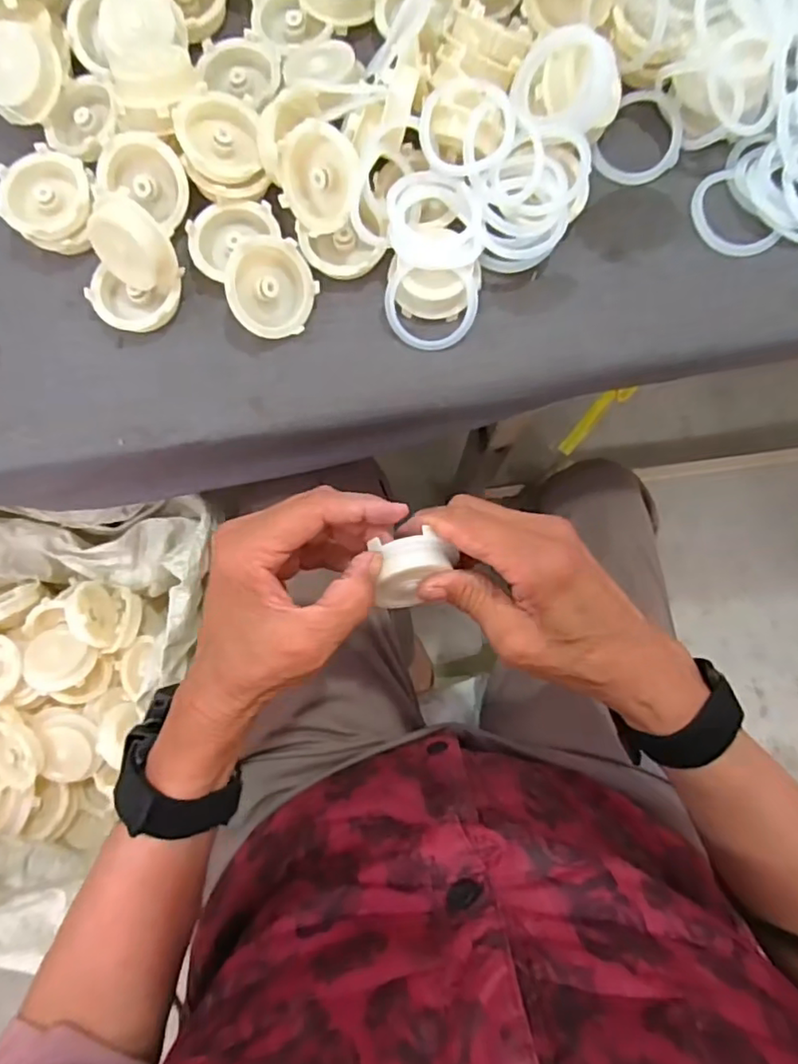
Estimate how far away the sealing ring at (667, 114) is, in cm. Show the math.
Edges: (638, 90), (638, 185)
Real size ≈ 6.3 cm
Apparent size = 185 - 90 = 95 px
Focal length ≈ 600 px
Depth = focal length * real size / apparent size = 600 * 6.3 / 95 = 39.8 cm
